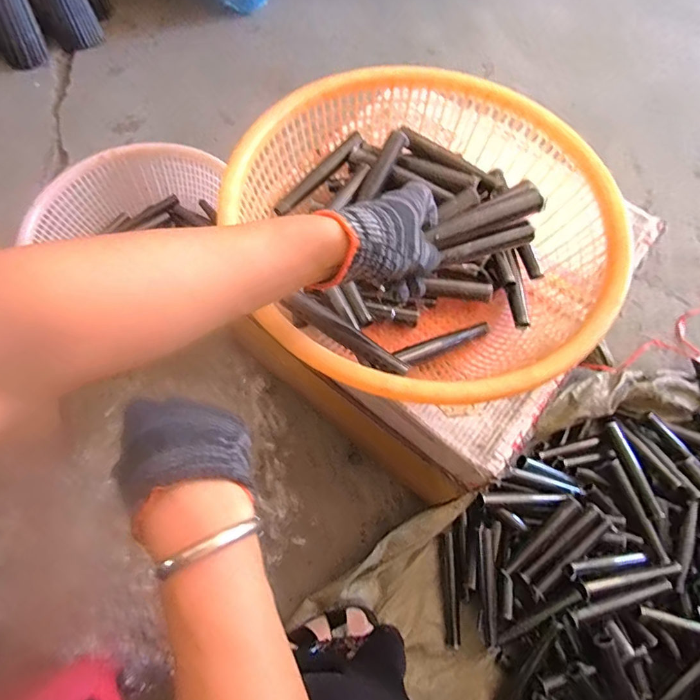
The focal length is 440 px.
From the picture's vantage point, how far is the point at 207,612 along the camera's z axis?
228 mm

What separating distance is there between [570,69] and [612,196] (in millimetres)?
969

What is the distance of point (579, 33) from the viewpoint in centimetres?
122.2

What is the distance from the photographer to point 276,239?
0.271 metres

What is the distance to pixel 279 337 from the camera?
37.9 centimetres

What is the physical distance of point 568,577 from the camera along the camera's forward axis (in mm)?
641

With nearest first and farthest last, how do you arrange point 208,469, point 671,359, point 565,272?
point 208,469 < point 565,272 < point 671,359

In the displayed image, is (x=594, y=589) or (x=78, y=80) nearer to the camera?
(x=594, y=589)

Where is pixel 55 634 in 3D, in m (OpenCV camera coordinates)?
(-0.392, 0.377, 0.585)

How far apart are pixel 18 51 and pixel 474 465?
1388mm

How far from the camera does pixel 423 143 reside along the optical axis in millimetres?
554

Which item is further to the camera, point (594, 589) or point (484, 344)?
point (594, 589)

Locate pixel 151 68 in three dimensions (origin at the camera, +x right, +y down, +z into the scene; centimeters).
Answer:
(-50.3, -71.2, 107.6)

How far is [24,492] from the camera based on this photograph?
65.7 cm

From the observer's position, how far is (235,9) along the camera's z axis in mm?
1117

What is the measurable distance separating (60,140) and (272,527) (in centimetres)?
97.4

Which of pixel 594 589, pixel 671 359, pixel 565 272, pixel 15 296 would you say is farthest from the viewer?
pixel 671 359

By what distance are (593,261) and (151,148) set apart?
79.2 centimetres

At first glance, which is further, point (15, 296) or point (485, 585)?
point (485, 585)

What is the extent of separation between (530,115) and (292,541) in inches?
26.20

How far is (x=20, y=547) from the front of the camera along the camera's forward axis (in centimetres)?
63.4

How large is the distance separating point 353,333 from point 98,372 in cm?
27.5

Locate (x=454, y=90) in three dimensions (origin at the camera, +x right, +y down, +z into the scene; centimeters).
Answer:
(12.6, -31.4, 53.3)
